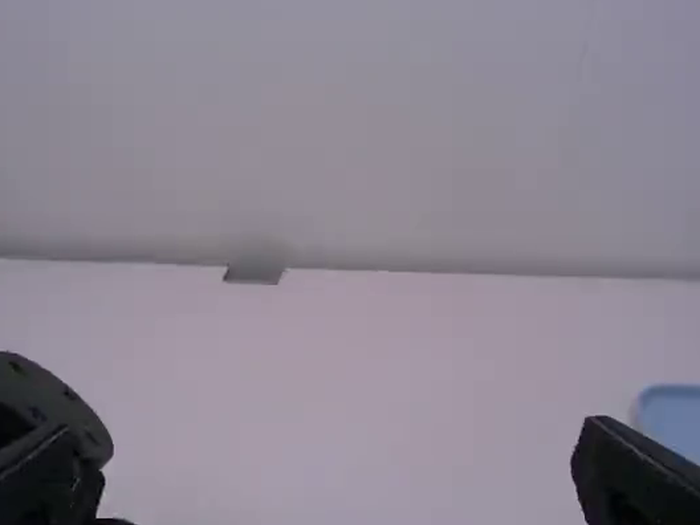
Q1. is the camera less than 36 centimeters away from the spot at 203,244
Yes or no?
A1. No.

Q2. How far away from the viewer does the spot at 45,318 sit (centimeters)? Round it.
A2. 53 centimeters.

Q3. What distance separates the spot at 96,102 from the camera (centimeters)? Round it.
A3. 53 centimeters.

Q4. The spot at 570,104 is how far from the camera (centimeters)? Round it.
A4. 49 centimeters.

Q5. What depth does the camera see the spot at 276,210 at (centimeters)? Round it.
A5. 58 centimeters.

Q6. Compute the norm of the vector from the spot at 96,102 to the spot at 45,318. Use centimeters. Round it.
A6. 23 centimeters.

